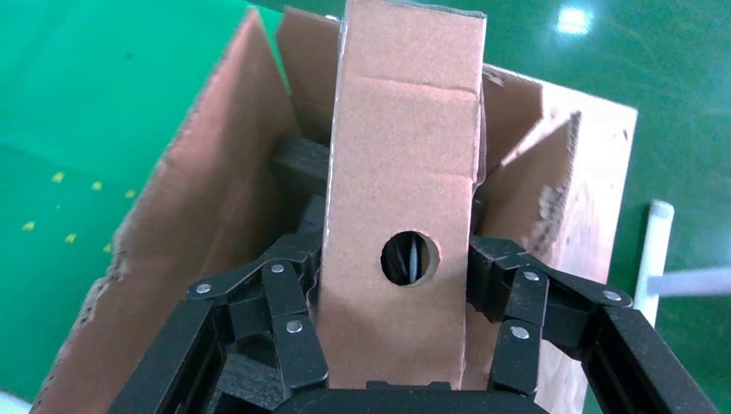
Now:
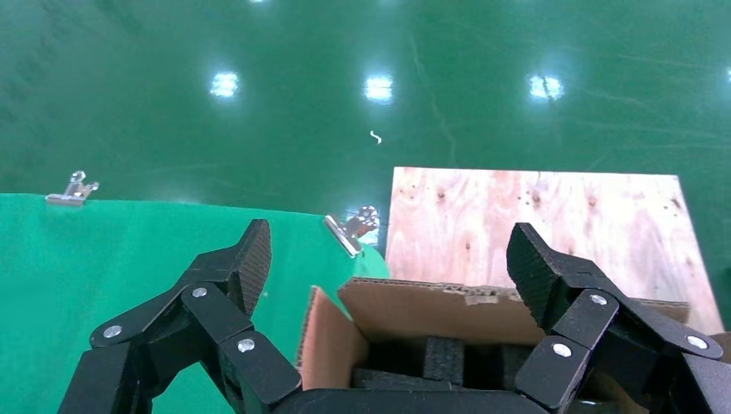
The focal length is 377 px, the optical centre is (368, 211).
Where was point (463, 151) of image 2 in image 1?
out of view
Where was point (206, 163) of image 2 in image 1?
out of view
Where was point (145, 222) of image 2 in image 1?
out of view
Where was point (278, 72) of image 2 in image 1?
out of view
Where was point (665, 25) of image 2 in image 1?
out of view
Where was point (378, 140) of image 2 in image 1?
out of view
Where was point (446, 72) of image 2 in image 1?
out of view
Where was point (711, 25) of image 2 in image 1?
out of view
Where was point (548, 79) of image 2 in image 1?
out of view
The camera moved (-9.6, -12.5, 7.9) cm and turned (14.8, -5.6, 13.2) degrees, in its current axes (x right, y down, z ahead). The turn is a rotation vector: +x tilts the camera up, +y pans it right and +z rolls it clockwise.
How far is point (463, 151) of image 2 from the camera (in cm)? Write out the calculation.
In image 1: out of view, so can't triangulate
Depth ~ 58.4 cm
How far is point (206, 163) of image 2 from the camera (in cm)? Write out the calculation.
In image 1: out of view, so can't triangulate
Depth ~ 64.6 cm
